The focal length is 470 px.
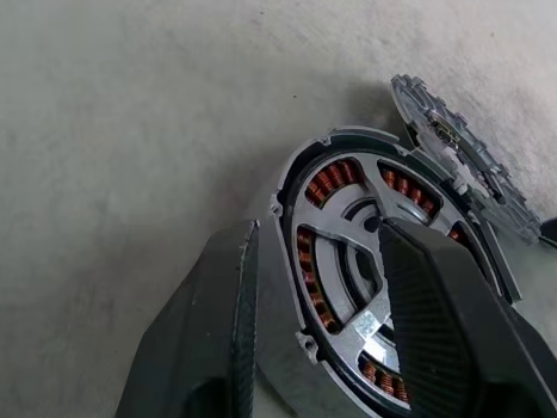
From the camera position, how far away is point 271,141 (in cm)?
17.2

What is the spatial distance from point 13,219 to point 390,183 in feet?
0.415

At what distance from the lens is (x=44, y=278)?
0.112 metres

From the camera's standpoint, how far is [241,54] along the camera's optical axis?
18.7 centimetres

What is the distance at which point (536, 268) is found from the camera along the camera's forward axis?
22.7 cm

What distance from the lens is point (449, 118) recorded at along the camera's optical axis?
204 millimetres

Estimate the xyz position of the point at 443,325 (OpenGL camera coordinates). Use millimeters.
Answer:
(25, -17, -70)

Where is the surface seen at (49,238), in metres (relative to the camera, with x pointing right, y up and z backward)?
(-0.058, -0.008, -0.117)

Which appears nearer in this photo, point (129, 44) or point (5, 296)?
point (5, 296)

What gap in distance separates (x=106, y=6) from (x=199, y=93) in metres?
0.047

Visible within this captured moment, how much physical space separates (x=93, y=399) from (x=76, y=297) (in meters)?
0.024

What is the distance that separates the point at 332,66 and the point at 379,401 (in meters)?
0.149

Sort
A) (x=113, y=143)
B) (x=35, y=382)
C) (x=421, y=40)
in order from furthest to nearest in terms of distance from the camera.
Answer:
(x=421, y=40)
(x=113, y=143)
(x=35, y=382)

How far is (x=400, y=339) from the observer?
0.321ft

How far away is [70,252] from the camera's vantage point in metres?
0.118

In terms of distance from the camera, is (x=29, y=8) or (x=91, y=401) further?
(x=29, y=8)

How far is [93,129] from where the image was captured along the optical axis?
13.9 centimetres

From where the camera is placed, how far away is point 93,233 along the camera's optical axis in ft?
0.404

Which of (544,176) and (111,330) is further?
(544,176)

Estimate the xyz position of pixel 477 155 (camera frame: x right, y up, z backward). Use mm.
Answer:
(84, 22, -197)

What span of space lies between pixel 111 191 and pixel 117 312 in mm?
35

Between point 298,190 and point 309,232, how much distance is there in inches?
0.60

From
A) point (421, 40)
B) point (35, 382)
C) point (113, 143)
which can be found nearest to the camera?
point (35, 382)
